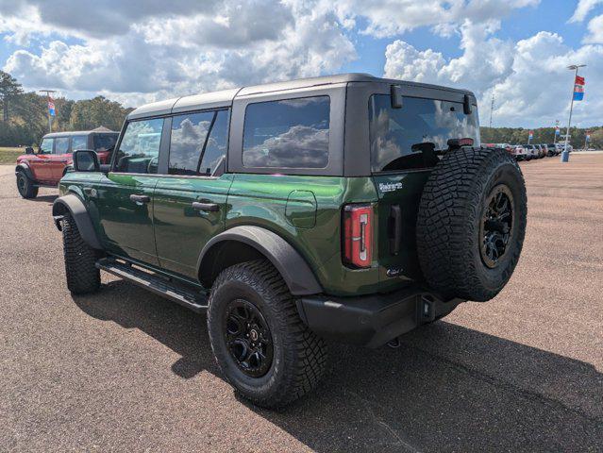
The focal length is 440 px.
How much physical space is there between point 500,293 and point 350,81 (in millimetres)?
3319

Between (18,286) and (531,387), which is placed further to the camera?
(18,286)

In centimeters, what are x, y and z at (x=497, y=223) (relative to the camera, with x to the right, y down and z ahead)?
(121, -2, 272)

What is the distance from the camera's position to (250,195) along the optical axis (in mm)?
2752

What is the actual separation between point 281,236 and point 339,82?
3.07 feet

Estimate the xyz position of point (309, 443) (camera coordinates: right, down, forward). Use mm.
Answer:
(47, 1199, 2430)

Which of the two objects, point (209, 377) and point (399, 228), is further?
point (209, 377)

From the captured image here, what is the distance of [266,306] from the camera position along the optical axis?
100 inches

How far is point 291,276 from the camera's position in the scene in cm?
244

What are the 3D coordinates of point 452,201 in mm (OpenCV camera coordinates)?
(828, -137, 2406)

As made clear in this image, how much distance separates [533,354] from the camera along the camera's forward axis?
133 inches

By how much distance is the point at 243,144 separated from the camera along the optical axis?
2.98 meters

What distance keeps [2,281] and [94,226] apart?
1779 mm

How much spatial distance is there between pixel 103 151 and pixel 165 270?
8.69 meters

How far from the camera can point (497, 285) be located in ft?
8.88

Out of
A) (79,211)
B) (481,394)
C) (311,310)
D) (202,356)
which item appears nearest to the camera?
(311,310)

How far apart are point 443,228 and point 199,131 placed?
1.97 meters

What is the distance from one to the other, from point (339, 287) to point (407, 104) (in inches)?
48.4

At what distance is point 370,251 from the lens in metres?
2.37

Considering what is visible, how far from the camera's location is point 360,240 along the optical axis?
2336 mm

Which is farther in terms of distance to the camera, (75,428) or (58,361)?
(58,361)

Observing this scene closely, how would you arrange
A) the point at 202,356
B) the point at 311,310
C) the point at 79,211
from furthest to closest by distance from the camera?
the point at 79,211 → the point at 202,356 → the point at 311,310

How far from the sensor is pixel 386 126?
2553mm
